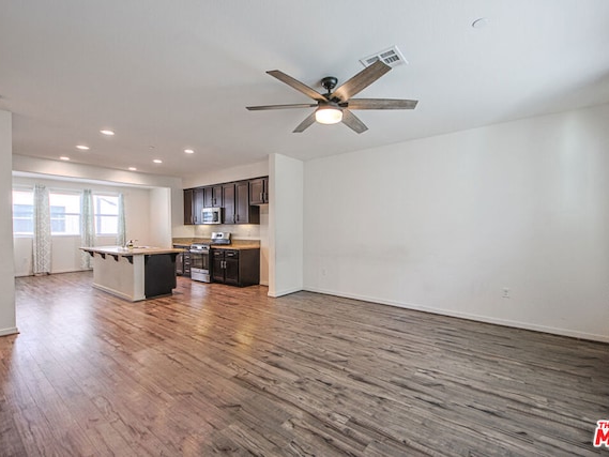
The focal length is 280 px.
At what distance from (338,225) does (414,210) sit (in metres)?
1.41

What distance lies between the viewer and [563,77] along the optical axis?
8.59 feet

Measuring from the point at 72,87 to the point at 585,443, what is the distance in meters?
4.92

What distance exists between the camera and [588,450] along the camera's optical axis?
5.63ft

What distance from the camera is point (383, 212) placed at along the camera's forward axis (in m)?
4.82

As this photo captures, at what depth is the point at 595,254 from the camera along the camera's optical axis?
3.28 metres

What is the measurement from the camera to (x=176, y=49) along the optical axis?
2163mm

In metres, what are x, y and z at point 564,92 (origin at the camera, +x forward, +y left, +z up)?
(2.92, -2.66, 1.39)

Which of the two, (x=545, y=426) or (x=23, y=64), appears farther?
(x=23, y=64)

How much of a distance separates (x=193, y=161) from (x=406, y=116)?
4313 mm

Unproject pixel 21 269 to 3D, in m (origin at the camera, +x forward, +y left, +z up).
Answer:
(7.34, 7.34, -1.06)

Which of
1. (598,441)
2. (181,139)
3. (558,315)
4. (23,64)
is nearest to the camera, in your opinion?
(598,441)

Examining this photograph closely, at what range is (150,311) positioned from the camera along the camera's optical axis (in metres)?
4.33

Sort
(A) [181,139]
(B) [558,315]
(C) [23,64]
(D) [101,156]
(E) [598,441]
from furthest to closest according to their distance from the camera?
(D) [101,156] → (A) [181,139] → (B) [558,315] → (C) [23,64] → (E) [598,441]

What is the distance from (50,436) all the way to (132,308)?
2969mm

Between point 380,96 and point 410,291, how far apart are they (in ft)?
9.86

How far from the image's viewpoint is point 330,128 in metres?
3.94

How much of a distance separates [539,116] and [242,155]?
4.55 m

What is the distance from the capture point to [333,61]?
91.2 inches

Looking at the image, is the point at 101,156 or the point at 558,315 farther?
the point at 101,156

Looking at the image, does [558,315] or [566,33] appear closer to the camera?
[566,33]

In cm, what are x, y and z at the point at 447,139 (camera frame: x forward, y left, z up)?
(418, -210, 130)

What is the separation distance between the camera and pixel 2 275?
329 centimetres
